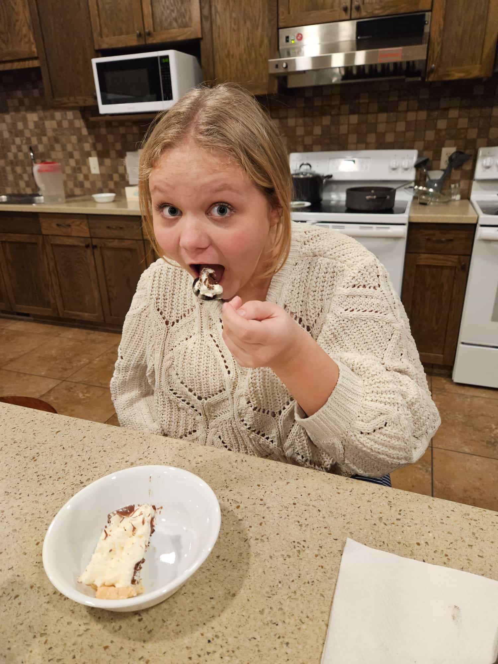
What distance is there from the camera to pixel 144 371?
1.06 meters

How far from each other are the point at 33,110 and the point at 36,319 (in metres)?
1.58

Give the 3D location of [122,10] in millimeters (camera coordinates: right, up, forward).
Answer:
(-731, 1857, 2660)

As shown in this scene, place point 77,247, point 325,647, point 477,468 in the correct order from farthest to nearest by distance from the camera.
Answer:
point 77,247 → point 477,468 → point 325,647

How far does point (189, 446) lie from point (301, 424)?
0.66ft

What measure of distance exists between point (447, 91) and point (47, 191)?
2.66m

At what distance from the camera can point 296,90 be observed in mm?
2807

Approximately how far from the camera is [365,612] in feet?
1.63

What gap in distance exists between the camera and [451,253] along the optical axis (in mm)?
2256

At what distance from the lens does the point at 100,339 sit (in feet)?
10.3

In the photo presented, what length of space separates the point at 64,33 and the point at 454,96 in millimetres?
2349

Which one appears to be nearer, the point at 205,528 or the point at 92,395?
the point at 205,528

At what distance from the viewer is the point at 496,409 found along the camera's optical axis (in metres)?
2.22

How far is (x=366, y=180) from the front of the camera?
2791mm

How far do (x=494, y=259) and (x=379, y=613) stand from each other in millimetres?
2010

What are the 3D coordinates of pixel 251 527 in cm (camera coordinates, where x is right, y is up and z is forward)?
(0, -26, 61)

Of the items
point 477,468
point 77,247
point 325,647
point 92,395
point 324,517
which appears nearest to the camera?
point 325,647

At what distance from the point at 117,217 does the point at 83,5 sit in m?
1.26

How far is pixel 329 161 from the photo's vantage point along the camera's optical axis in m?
2.85

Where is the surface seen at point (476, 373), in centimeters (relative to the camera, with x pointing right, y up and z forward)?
(117, -21, 238)

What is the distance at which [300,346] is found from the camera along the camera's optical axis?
0.66 meters

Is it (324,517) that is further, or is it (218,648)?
(324,517)

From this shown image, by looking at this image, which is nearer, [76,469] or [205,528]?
[205,528]
